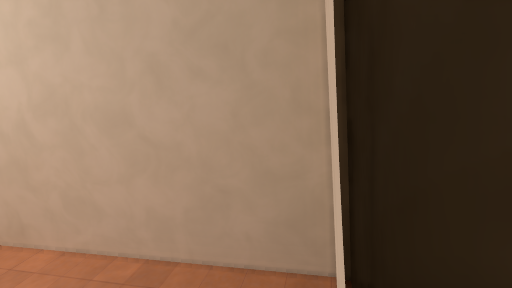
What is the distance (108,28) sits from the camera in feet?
6.25

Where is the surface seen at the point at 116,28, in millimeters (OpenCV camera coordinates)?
(-1004, -831, 1889)

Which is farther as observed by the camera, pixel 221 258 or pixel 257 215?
pixel 221 258

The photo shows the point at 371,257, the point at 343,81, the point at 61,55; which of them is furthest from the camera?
the point at 61,55

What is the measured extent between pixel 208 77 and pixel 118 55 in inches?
28.75

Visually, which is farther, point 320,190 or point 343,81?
point 320,190

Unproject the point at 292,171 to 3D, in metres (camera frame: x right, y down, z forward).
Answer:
(0.252, 0.190, 1.814)

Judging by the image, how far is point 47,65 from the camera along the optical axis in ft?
6.98

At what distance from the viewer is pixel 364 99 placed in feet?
2.54

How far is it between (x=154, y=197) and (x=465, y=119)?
2.27 metres

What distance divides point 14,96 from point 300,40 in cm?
250.3

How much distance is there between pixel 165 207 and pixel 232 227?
59.4cm

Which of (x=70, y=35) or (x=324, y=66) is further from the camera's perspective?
(x=70, y=35)

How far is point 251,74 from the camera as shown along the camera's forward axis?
1.72m

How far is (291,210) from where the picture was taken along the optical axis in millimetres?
1890

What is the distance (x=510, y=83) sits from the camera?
0.15m

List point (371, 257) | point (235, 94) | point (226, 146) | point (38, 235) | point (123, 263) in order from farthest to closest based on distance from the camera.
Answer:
point (38, 235) → point (123, 263) → point (226, 146) → point (235, 94) → point (371, 257)

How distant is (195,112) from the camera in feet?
6.21

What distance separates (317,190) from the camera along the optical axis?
1.80 m

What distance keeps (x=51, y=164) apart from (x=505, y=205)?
3015mm

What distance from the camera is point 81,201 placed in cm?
241.4

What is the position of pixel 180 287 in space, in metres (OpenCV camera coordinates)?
(-0.574, 1.091, 1.996)

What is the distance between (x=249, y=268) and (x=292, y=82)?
1.49 meters
